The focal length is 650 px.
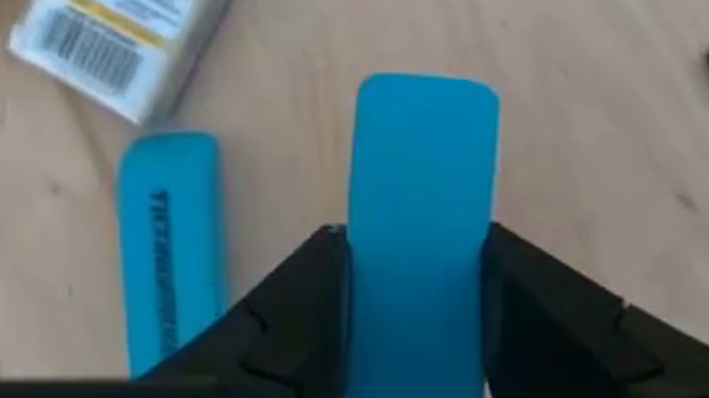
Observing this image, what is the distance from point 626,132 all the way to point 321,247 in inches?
3.16

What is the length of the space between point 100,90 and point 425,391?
9.5cm

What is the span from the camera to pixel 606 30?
13.6cm

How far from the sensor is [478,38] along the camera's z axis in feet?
0.460

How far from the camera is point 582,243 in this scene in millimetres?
142

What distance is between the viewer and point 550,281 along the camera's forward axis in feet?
0.272

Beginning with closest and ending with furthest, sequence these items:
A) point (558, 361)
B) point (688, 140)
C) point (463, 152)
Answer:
point (558, 361)
point (463, 152)
point (688, 140)

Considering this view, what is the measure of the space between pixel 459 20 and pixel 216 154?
63 mm

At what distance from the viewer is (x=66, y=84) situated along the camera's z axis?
0.154 meters

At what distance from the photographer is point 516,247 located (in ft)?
0.314

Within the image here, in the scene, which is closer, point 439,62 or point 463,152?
point 463,152

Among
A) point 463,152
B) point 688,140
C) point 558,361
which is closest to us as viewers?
point 558,361

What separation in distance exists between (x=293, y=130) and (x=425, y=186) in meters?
0.057

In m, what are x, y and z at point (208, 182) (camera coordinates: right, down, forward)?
(-0.033, -0.004, 0.143)

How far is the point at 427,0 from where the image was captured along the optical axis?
5.54 inches

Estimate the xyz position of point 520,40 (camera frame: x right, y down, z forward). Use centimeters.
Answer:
(3.7, -3.5, 13.9)

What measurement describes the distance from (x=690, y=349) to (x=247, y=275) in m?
0.106

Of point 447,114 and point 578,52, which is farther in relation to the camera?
point 578,52

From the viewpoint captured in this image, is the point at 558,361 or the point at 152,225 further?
the point at 152,225

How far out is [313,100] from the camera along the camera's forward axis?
0.147 metres

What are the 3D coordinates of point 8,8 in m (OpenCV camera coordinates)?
(-0.086, -0.047, 0.154)

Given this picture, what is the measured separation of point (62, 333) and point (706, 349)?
0.145 metres

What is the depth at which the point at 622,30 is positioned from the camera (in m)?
0.136
